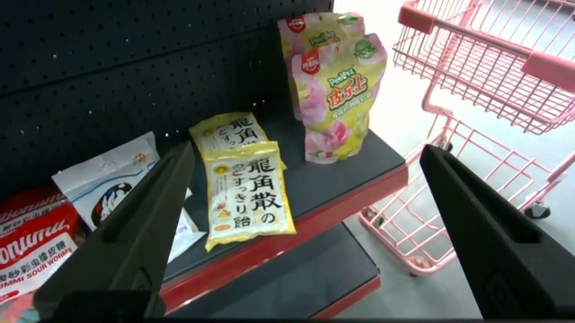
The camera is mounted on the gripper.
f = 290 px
In this image, the depth of pixel 301,183 is roughly 50 centimeters.
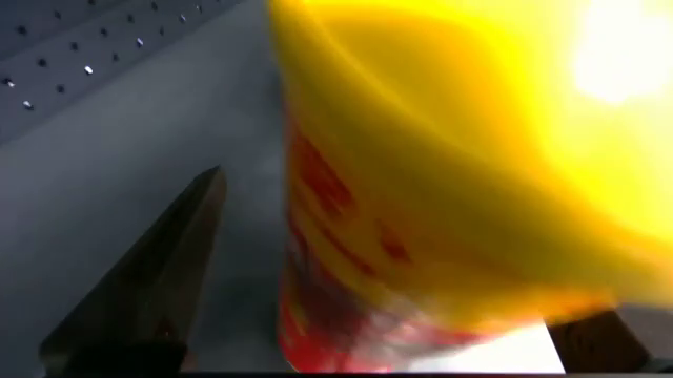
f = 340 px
In this image, the depth of pixel 40,214 is roughly 23 centimeters.
